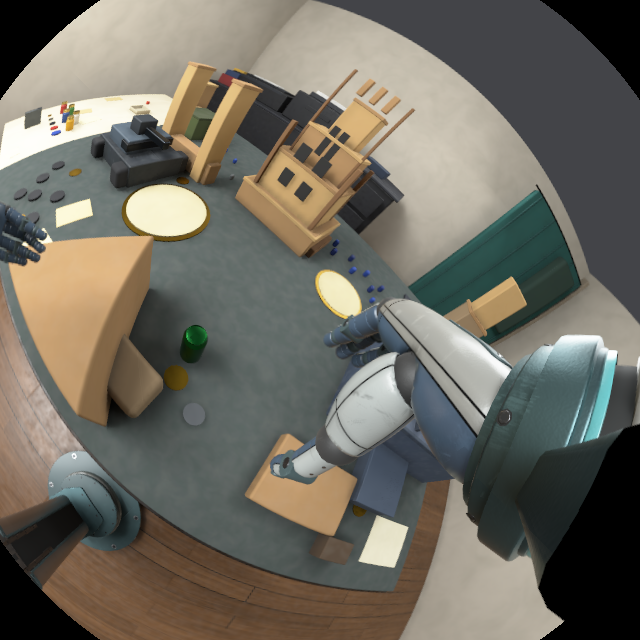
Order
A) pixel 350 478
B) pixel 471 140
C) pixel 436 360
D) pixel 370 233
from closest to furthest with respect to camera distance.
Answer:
1. pixel 436 360
2. pixel 350 478
3. pixel 471 140
4. pixel 370 233

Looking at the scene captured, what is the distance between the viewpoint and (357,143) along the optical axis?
2.607ft

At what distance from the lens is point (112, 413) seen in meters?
0.37

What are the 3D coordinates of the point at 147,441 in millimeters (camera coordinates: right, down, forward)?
(-415, 292, 401)

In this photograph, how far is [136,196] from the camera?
659 millimetres

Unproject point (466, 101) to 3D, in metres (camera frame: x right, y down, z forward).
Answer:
(1.859, -2.773, 1.600)

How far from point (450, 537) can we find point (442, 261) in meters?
3.45

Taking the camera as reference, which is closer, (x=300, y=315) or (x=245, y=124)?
(x=300, y=315)

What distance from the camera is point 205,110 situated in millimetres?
1065

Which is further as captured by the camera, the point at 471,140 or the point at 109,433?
the point at 471,140

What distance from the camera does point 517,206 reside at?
1.91m

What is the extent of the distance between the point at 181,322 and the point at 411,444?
83.1cm

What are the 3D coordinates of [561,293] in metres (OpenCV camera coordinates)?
(3.246, -0.356, 1.926)

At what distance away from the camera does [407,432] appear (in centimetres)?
63.2

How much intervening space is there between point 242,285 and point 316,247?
0.47 metres

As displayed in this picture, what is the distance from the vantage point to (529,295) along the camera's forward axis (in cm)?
220.3

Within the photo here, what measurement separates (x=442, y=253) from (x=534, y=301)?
153.1cm

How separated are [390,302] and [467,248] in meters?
3.18

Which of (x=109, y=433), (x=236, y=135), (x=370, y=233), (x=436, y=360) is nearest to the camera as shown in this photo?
(x=436, y=360)

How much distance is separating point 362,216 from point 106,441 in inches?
98.21

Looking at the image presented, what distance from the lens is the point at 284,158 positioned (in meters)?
0.86

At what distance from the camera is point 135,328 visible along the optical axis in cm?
50.9
